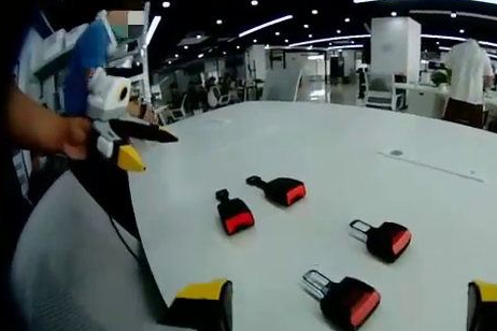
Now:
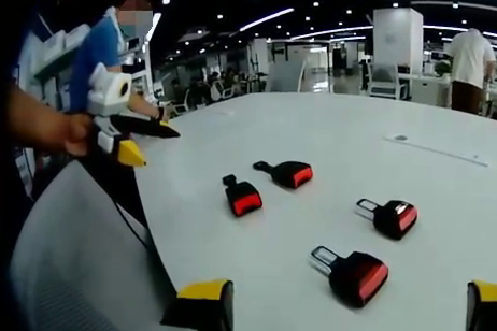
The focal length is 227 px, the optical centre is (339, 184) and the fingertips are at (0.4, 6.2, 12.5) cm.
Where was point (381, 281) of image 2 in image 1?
[372, 307]
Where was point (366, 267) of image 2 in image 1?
[357, 293]
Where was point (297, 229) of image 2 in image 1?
[289, 248]
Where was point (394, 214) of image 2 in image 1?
[388, 237]
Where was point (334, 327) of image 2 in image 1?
out of view
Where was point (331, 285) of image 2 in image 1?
[323, 310]
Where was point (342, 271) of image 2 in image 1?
[334, 297]
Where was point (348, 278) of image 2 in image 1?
[339, 306]
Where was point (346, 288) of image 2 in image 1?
[337, 314]
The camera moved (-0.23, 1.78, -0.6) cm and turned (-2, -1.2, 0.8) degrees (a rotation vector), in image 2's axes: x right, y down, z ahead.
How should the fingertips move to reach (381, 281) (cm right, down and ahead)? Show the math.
Same point in image 1: (372, 307)
Lens distortion: too large to triangulate
Depth by eye ≈ 21.3 cm
Right of the camera ≈ 4.3 cm
Down from the camera ≈ 9.9 cm
Offset = (right, down, depth) - fingertips = (4.3, 9.9, 21.3) - (0.4, 6.2, 12.5) = (3.9, 3.7, 8.8) cm
Is that point where the fingertips would close? no
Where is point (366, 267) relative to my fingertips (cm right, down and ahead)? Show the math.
Same point in image 1: (357, 293)
Lens distortion: too large to triangulate
Depth by eye ≈ 21.5 cm
Right of the camera ≈ 2.7 cm
Down from the camera ≈ 8.3 cm
Offset = (right, down, depth) - fingertips = (2.7, 8.3, 21.5) - (0.4, 6.2, 12.5) = (2.3, 2.1, 9.0) cm
Is that point where the fingertips would close? no
